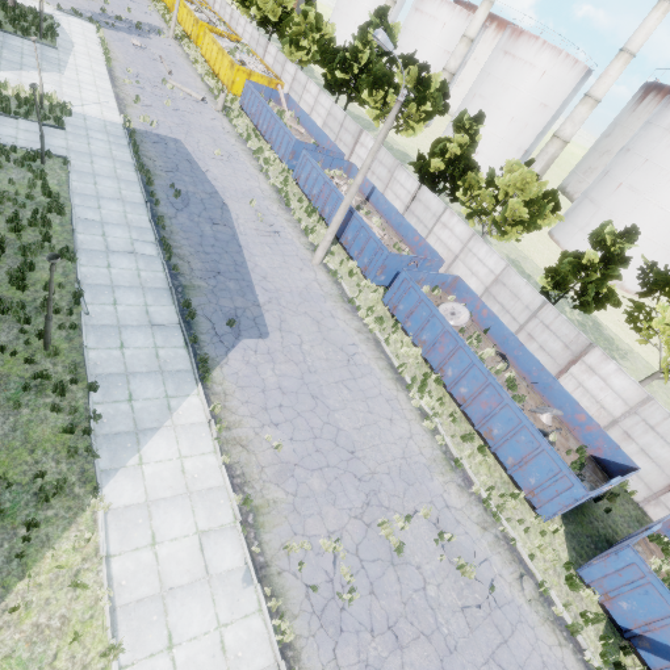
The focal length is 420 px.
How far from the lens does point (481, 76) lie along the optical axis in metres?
59.0

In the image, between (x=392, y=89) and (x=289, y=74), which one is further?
(x=289, y=74)

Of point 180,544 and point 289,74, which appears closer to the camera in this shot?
point 180,544

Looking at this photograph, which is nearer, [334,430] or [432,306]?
[334,430]

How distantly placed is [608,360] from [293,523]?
16.8 meters

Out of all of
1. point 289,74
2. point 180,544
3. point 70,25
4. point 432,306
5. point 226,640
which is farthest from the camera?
point 289,74

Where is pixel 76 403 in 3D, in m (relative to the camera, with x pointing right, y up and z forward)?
(-6.89, -1.82, 10.91)

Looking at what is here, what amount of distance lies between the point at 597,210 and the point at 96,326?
52293 mm

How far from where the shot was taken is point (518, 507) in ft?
51.0

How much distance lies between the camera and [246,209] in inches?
899

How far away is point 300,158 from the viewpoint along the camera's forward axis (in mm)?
28232

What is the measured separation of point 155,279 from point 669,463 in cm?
2233

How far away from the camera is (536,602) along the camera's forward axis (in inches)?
525

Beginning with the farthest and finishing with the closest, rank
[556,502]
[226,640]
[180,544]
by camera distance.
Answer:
[556,502], [180,544], [226,640]

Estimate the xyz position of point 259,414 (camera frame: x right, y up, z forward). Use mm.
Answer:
(-2454, -2521, 13456)

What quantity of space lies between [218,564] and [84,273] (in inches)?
416

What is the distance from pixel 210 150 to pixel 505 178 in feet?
62.4

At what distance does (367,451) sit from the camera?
14469 mm

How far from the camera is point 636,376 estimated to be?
1225 inches

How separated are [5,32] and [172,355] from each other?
28.9m

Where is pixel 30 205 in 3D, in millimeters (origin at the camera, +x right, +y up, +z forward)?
(-11754, 5002, 15390)

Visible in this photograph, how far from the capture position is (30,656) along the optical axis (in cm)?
741

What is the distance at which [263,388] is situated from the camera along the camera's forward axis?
564 inches
